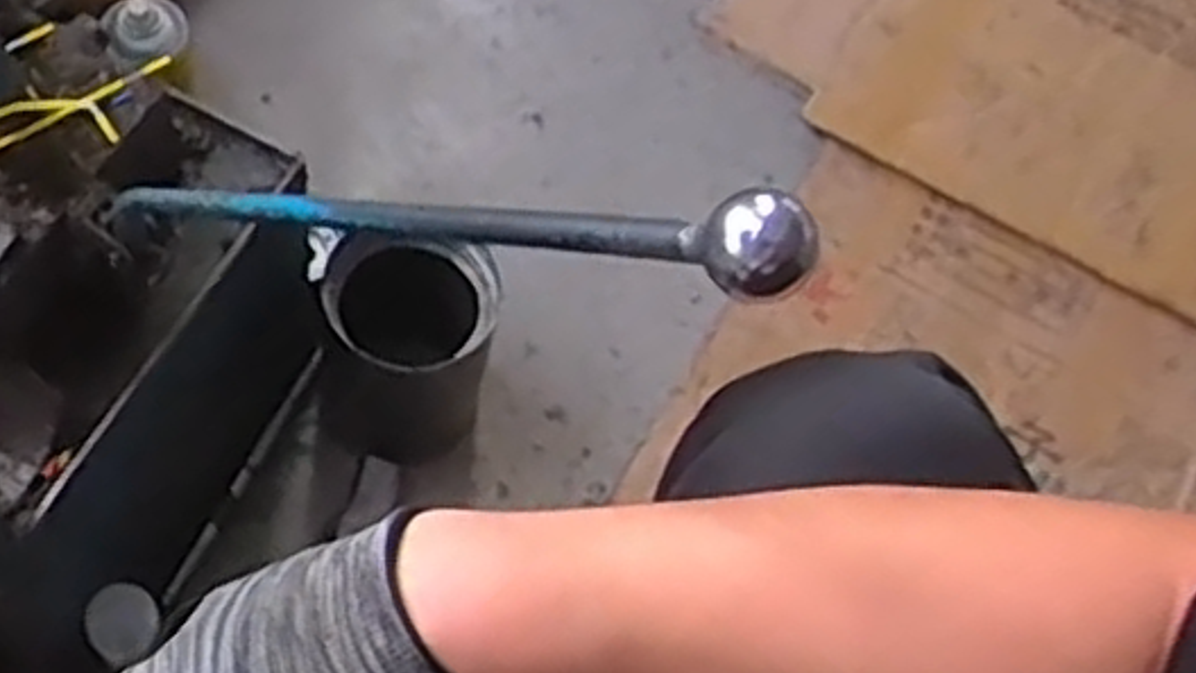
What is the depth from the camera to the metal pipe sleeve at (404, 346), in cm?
97.3
